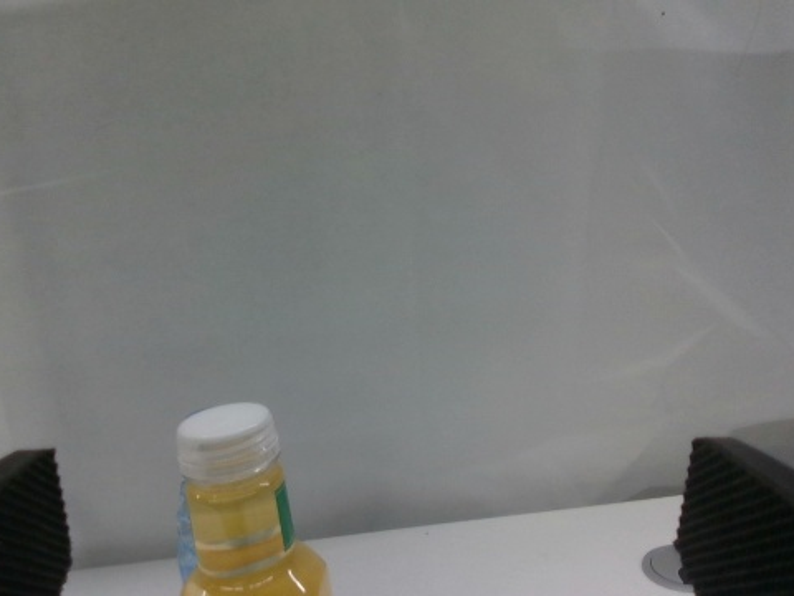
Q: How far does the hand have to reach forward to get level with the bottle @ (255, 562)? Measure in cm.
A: 13.8cm.
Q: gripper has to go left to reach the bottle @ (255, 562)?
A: Yes.
